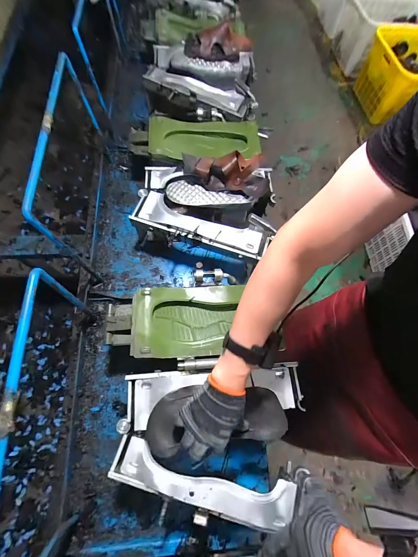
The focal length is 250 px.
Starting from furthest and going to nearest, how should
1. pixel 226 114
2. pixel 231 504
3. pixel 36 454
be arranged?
pixel 36 454 > pixel 226 114 > pixel 231 504

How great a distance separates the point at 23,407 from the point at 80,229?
1.13 metres

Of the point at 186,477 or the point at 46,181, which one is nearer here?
the point at 186,477

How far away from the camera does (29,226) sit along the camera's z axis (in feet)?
5.47

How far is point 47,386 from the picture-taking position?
4.488ft

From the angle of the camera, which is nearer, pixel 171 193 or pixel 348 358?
pixel 348 358

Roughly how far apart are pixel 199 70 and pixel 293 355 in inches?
47.01

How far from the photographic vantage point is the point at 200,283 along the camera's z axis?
651 millimetres

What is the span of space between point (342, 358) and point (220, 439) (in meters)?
0.30

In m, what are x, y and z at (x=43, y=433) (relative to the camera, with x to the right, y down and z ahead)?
(-0.847, 0.795, 1.286)

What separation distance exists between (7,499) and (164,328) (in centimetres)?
138.4

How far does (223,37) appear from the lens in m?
1.09

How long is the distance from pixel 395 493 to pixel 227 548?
44.97 inches

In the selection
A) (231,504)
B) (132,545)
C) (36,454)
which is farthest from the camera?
(36,454)

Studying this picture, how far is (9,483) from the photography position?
1.22m

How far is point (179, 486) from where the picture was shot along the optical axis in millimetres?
491

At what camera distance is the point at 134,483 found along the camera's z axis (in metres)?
0.50

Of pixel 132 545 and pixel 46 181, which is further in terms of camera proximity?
pixel 46 181

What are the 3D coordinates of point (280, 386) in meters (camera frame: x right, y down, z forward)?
(0.162, 0.245, 0.572)

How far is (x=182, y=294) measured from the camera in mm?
642

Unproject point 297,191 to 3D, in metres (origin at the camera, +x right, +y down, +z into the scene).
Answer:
(0.681, -0.669, 1.935)

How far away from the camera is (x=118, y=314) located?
0.62 metres

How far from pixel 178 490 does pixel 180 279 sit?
537mm
